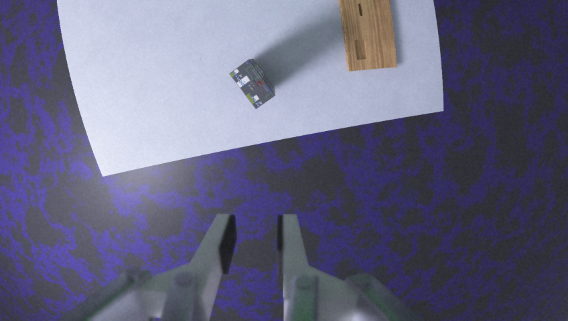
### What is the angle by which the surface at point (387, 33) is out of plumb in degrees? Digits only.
90

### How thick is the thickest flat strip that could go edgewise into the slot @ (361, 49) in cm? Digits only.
2.0

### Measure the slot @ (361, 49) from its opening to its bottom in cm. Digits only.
0.5

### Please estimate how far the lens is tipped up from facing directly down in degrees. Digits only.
22

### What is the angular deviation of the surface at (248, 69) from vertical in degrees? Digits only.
90

